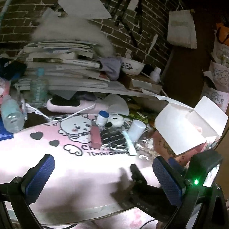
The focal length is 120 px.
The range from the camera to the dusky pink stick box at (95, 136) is 10 inches.
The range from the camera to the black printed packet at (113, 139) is 10 inches.
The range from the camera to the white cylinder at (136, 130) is 12 inches.
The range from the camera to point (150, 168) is 10 inches.
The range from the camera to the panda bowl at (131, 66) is 17 inches.
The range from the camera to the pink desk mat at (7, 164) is 5 inches.
